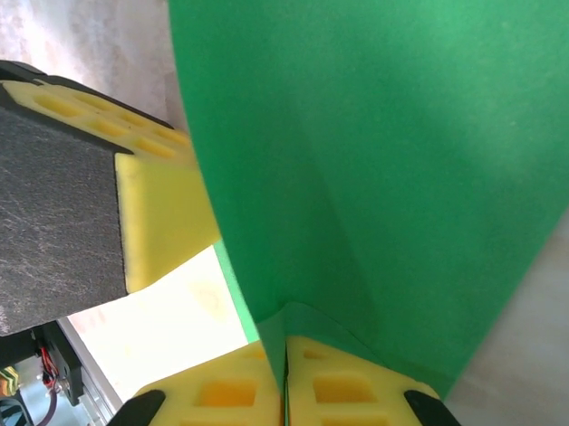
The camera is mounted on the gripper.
1. how far away is the point at (100, 156) from the camera in this shot
7 cm
2. Please tell me the depth of the point at (465, 193) as seen from the camera.
7 cm
3. So how far away from us is the point at (225, 217) in this picture?
9 cm
4. How far from the camera would you say the point at (472, 280) is?
7 cm
5. is the camera less than 20 cm away from the point at (51, 246)
Yes or no?
yes
6. What distance separates the point at (14, 70) from the camera?
10 cm
7. depth of the point at (328, 336)
9 cm
